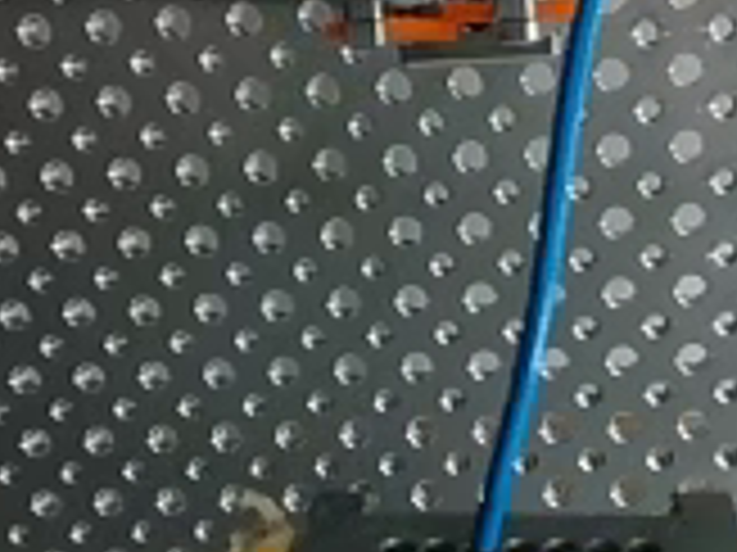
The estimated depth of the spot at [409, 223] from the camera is 0.388 m.
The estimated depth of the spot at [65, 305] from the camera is 0.415 m.
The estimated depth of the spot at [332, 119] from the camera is 0.388 m.
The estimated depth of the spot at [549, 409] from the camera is 0.392 m.
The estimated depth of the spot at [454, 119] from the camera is 0.381 m.
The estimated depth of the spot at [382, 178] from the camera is 0.388 m.
